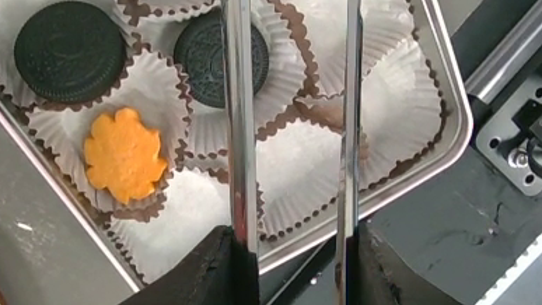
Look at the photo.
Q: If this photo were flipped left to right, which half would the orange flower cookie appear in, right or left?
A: Right
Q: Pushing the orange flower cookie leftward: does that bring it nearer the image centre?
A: No
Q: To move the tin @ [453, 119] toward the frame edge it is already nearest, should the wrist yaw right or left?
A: Left
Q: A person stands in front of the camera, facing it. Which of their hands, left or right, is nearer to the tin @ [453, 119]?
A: Left
